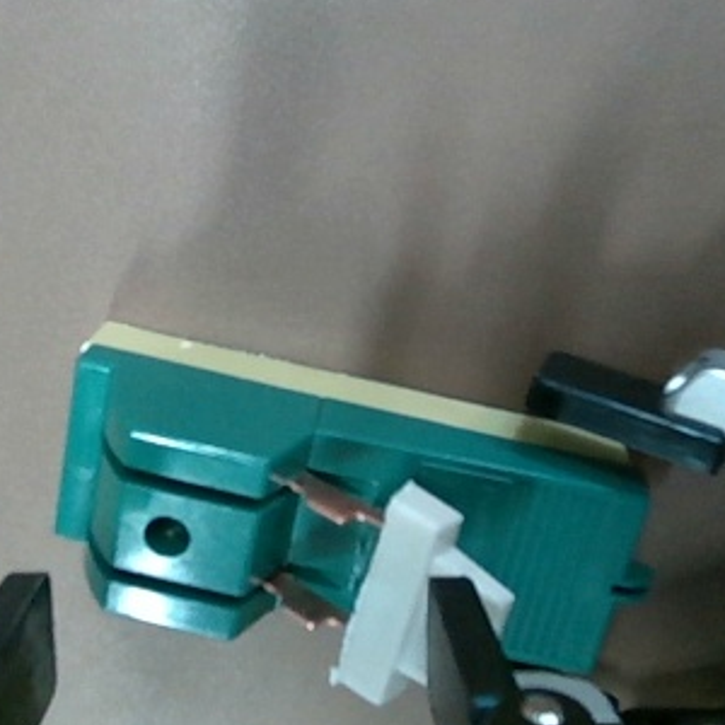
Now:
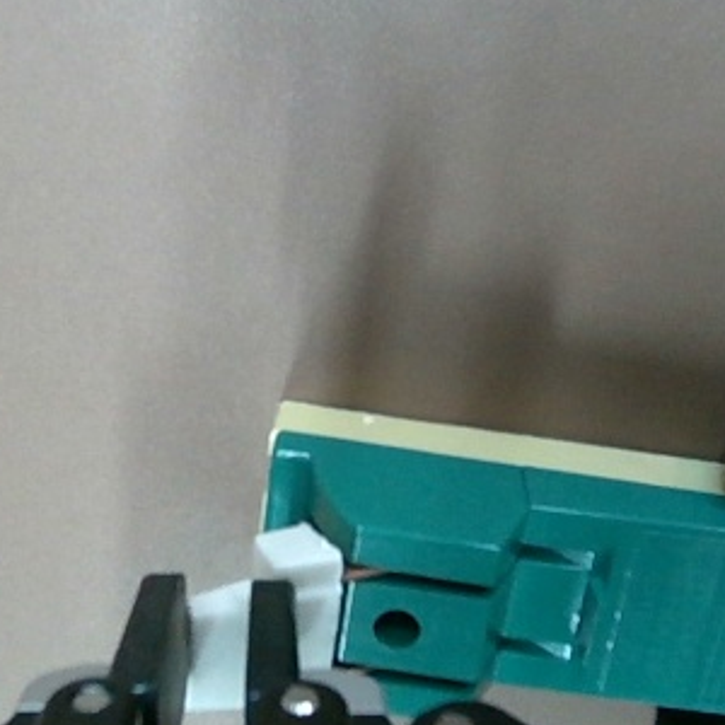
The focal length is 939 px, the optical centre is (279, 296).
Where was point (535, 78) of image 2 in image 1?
[360, 14]
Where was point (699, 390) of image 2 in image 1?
[509, 339]
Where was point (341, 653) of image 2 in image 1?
[114, 558]
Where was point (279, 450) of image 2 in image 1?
[84, 362]
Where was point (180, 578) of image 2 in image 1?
on the gripper
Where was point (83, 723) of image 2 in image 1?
on the gripper
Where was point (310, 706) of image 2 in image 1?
on the gripper
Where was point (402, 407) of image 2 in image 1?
[221, 336]
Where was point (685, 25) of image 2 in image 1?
out of view
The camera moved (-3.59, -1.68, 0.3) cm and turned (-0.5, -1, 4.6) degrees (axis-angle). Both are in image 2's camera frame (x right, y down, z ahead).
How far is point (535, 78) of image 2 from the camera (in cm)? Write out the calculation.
In image 1: (360, 14)
Lens distortion: small
With the camera's turn undone = (360, 14) rotated by (0.5, 1, -4.6) degrees = (353, -2)
Parallax in x = 353 - 535 = -182 px
Pixels from centre = 353 - 279 = 74 px
Depth = (focal length · move right - pixels from centre · move ahead) / parallax = (939 · (-3.59) - 74 · 0.3) / (-182) = (-3371.01 - 22.2) / (-182) = -3393.21 / (-182) = 18.6 cm
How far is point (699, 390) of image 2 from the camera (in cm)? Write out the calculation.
In image 1: (509, 339)
Lens distortion: small
With the camera's turn undone = (509, 339) rotated by (0.5, 1, -4.6) degrees = (529, 312)
Parallax in x = 529 - 699 = -170 px
Pixels from centre = 529 - 279 = 250 px
Depth = (focal length · move right - pixels from centre · move ahead) / parallax = (939 · (-3.59) - 250 · 0.3) / (-170) = (-3371.01 - 75) / (-170) = -3446.01 / (-170) = 20.3 cm
